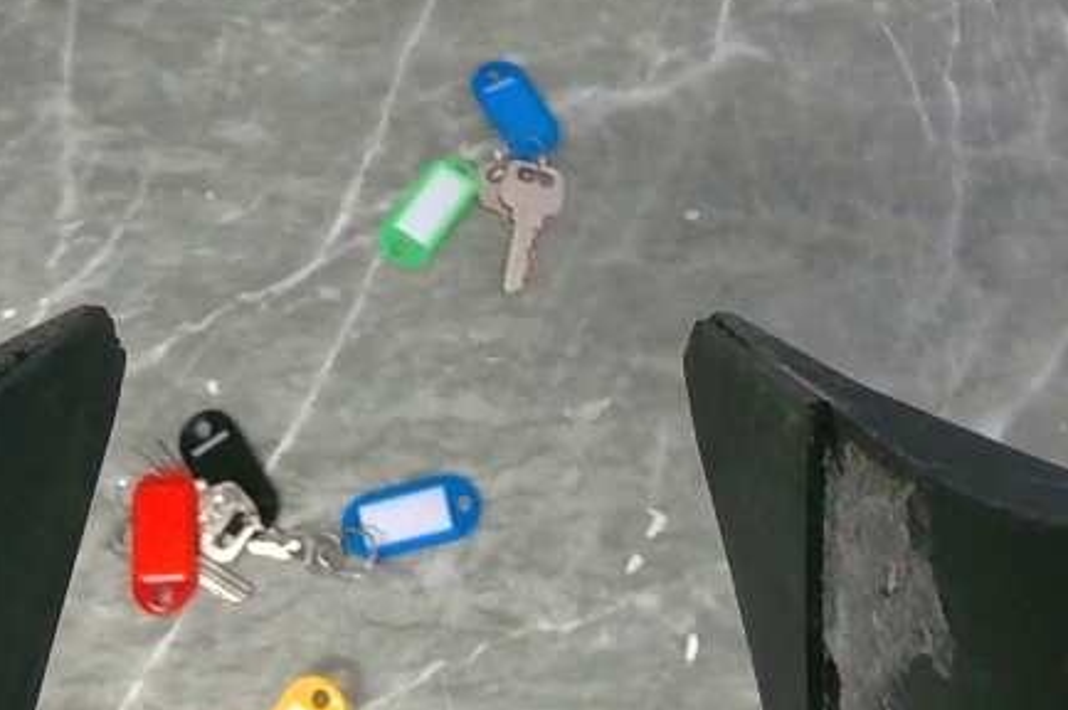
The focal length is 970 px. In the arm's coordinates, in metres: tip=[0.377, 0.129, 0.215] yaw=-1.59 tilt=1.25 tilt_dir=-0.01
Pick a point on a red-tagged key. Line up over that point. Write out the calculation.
Red-tagged key: pixel (164, 521)
Going straight down, the gripper lands at: (451, 468)
Gap right in the picture ≈ -0.099 m
Gap up in the picture ≈ -0.019 m
Picture right, in the arm's axes = (cos(yaw), sin(yaw)) = (cos(-1.59), sin(-1.59)) = (-0.019, -1.000)
Picture up, in the arm's axes = (-sin(yaw), cos(yaw)) = (1.000, -0.019)
Move = gap right × picture right + gap up × picture up = -0.099 × (-0.019, -1.000) + (-0.019) × (1.000, -0.019) = (-0.017, 0.099) m
New position = tip + move = (0.377, 0.129) + (-0.017, 0.099) = (0.360, 0.228) m
Length of the move = √((-0.017)² + 0.099²) = 0.100 m
Lined up to begin with (within 0.02 m)? 0.100 ≥ 0.02, so no
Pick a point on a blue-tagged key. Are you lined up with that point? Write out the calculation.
Blue-tagged key: pixel (427, 514)
Going straight down, the gripper lands at: (451, 468)
Gap right in the picture ≈ -0.008 m
Gap up in the picture ≈ -0.015 m
Picture right, in the arm's axes = (cos(yaw), sin(yaw)) = (cos(-1.59), sin(-1.59)) = (-0.019, -1.000)
Picture up, in the arm's axes = (-sin(yaw), cos(yaw)) = (1.000, -0.019)
Move = gap right × picture right + gap up × picture up = -0.008 × (-0.019, -1.000) + (-0.015) × (1.000, -0.019) = (-0.015, 0.008) m
New position = tip + move = (0.377, 0.129) + (-0.015, 0.008) = (0.362, 0.137) m
Length of the move = √((-0.015)² + 0.008²) = 0.017 m
Lined up (within 0.02 m)? 0.017 < 0.02, so yes
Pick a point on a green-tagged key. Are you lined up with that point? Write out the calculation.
Green-tagged key: pixel (445, 193)
Going straight down, the gripper lands at: (451, 468)
Gap right in the picture ≈ -0.002 m
Gap up in the picture ≈ 0.103 m
Picture right, in the arm's axes = (cos(yaw), sin(yaw)) = (cos(-1.59), sin(-1.59)) = (-0.019, -1.000)
Picture up, in the arm's axes = (-sin(yaw), cos(yaw)) = (1.000, -0.019)
Move = gap right × picture right + gap up × picture up = -0.002 × (-0.019, -1.000) + 0.103 × (1.000, -0.019) = (0.103, 0.000) m
New position = tip + move = (0.377, 0.129) + (0.103, 0.000) = (0.480, 0.129) m
Length of the move = √(0.103² + 0.000²) = 0.103 m
Lined up (within 0.02 m)? 0.103 ≥ 0.02, so no
